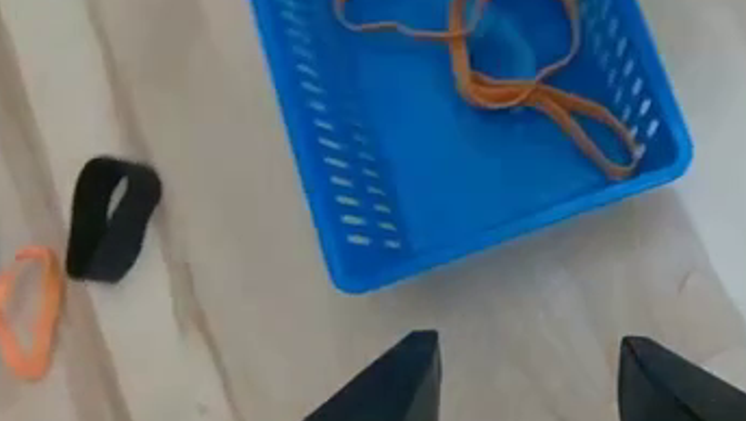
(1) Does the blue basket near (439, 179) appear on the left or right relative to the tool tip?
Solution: Left.
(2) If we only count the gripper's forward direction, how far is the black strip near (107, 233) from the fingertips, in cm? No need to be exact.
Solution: 17 cm.
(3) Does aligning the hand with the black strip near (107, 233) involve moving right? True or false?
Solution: False.
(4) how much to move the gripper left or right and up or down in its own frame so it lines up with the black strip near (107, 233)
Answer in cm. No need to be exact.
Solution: Left: 16 cm; down: 4 cm.
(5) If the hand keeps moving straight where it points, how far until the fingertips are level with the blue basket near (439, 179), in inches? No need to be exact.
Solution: 6 in.
